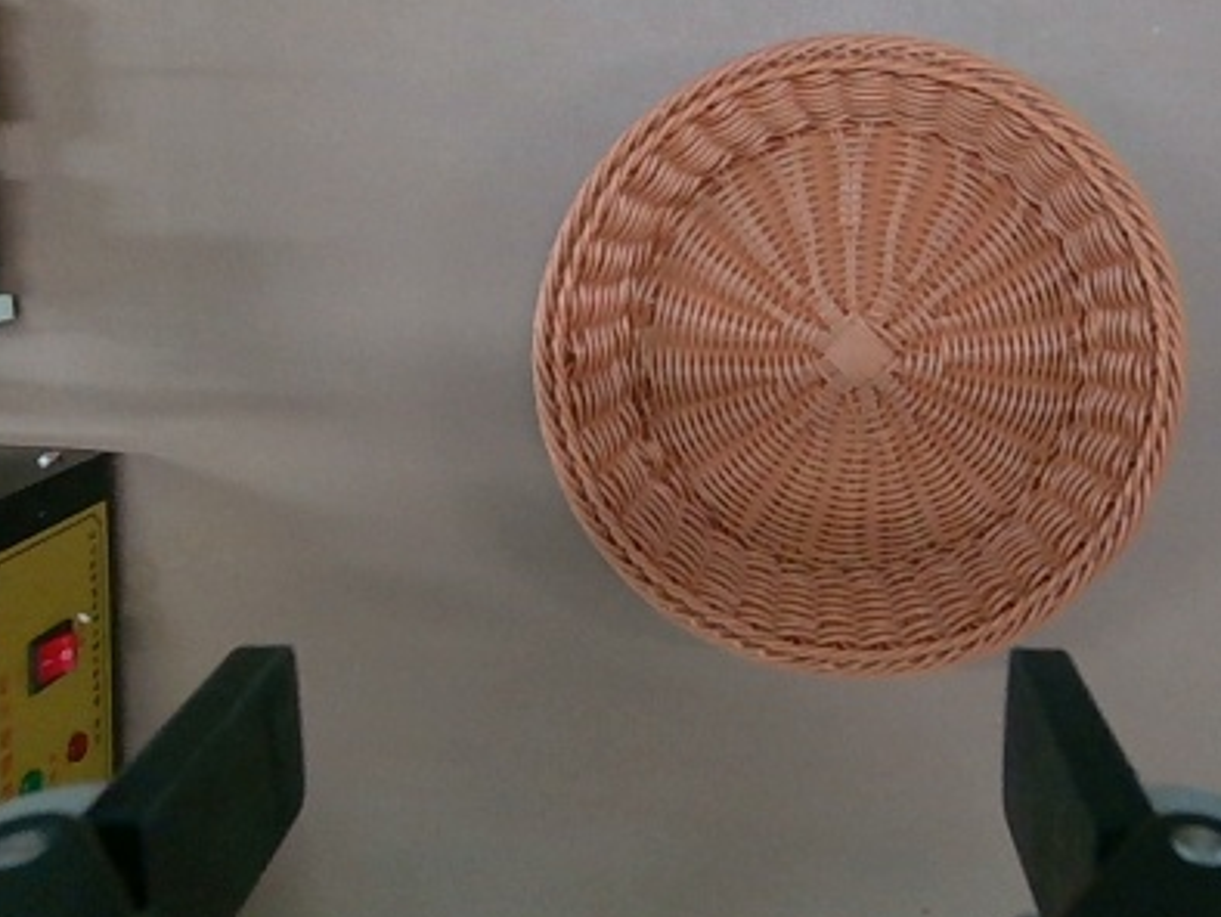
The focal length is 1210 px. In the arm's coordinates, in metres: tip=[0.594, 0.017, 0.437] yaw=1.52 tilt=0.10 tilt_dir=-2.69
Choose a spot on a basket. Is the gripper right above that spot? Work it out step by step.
Basket: at (863, 320)
Spot straight below the gripper: (766, 324)
Gap right in the picture ≈ 0.047 m
Gap up in the picture ≈ 0.002 m
Picture right, in the arm's axes = (cos(yaw), sin(yaw)) = (cos(1.52), sin(1.52)) = (0.051, 0.999)
Picture up, in the arm's axes = (-sin(yaw), cos(yaw)) = (-0.999, 0.051)
Move = gap right × picture right + gap up × picture up = 0.047 × (0.051, 0.999) + 0.002 × (-0.999, 0.051) = (0.000, 0.047) m
Target = tip + move = (0.594, 0.017) + (0.000, 0.047) = (0.594, 0.064) m
Length of the move = √(0.000² + 0.047²) = 0.047 m
Lined up (within 0.02 m)? 0.047 ≥ 0.02, so no
